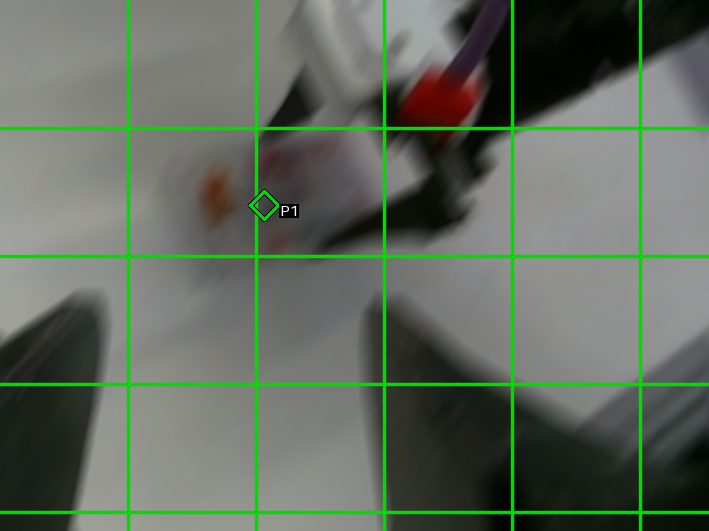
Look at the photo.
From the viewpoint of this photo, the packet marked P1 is 403 mm away.
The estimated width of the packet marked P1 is 64 mm.
